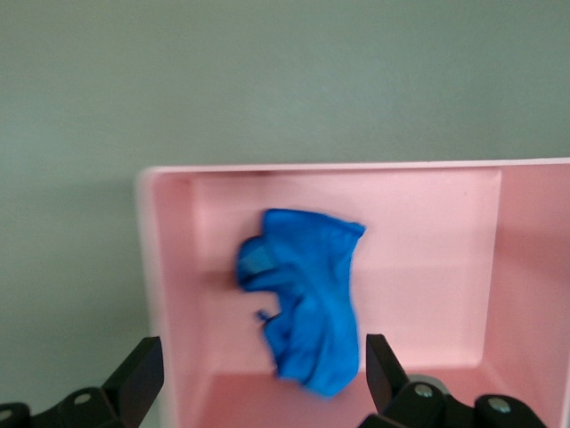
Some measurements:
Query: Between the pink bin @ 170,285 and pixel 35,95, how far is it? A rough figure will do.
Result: 22 cm
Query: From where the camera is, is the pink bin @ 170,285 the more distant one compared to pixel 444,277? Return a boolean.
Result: False
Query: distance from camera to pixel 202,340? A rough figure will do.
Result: 35 cm
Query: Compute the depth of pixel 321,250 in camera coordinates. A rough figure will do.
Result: 32 cm
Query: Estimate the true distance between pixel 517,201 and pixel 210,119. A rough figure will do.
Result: 29 cm
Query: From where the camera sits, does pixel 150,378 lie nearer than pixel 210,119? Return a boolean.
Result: True
